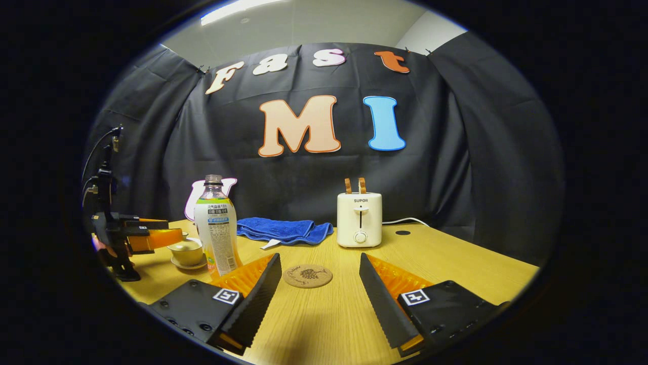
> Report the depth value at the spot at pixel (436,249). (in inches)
13.6 in
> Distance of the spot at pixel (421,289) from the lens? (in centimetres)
6.5 cm
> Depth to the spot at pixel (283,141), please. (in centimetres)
72.8 cm
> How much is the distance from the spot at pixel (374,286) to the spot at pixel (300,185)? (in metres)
0.697 m
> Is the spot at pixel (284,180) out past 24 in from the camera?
yes
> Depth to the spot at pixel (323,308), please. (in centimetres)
18.1 cm
